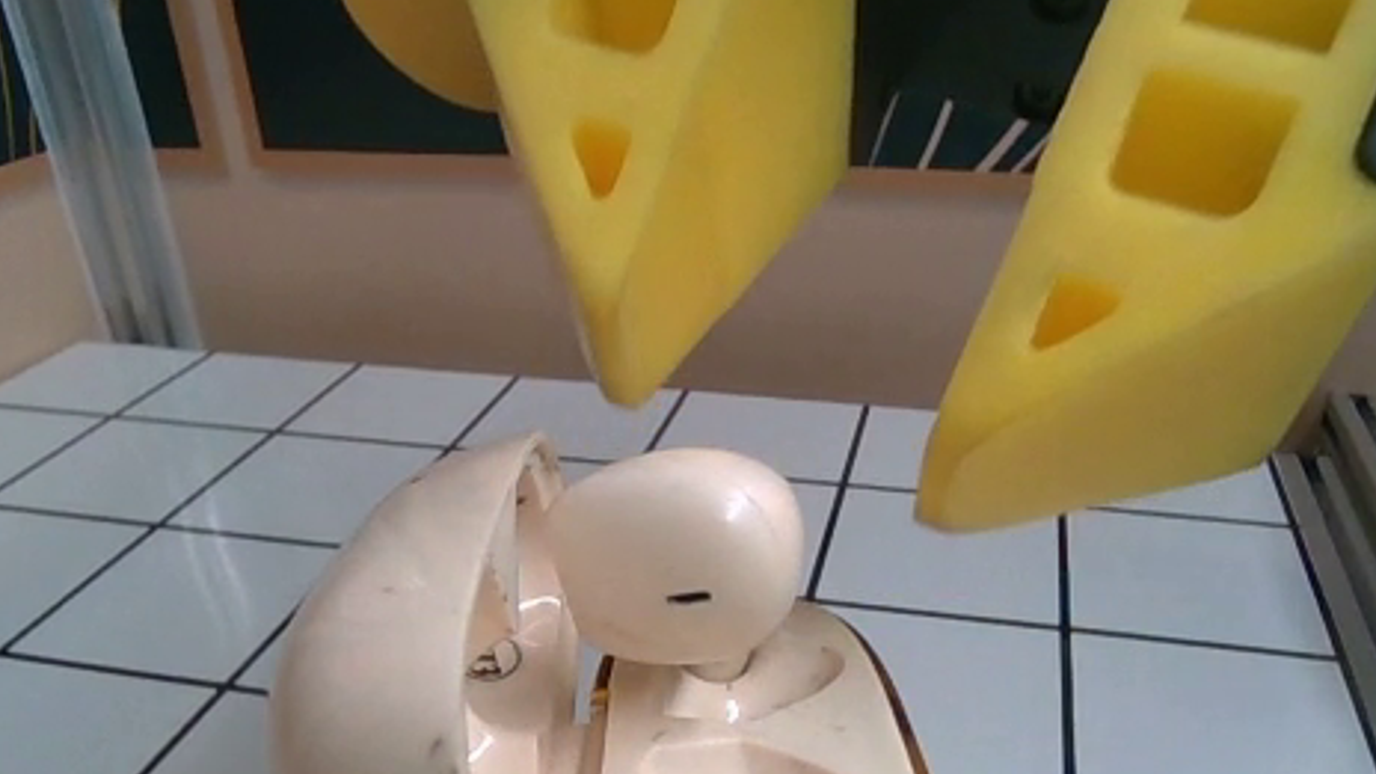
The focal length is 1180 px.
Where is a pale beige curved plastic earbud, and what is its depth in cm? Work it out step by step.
Pixel: (677, 547)
Edge pixels: (556, 566), (802, 566)
Size in pixels = 802 - 556 = 246 px
Actual size ≈ 1.8 cm
Distance = focal length * actual size / size in pixels = 1180 * 1.8 / 246 = 8.6 cm
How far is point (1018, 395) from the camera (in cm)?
8.3
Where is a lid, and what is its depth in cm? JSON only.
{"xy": [425, 671], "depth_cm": 7.1}
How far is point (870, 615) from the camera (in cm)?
46.2
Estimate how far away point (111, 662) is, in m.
0.443
